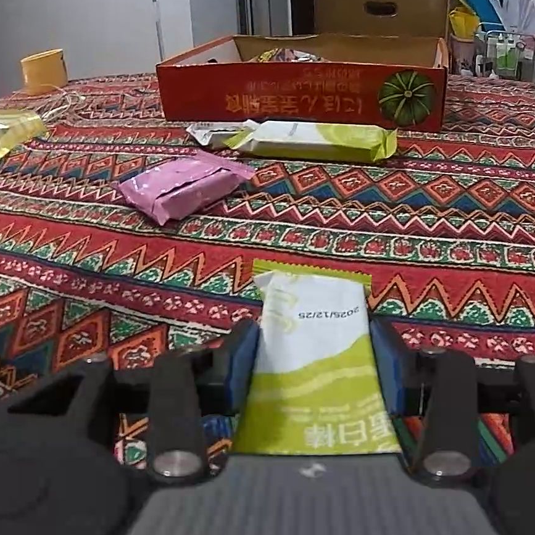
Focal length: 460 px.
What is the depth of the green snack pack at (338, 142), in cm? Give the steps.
Physical size ≈ 15.2 cm
Opposite edges: (233, 137), (397, 145)
Size in the image = sqrt((397 - 233)^2 + (145 - 137)^2) = 164 px
Depth = focal length * physical size / size in the image = 460 * 15.2 / 164 = 42.6 cm
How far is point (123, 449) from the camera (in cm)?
16.1
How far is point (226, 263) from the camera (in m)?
0.277
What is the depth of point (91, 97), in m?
0.686
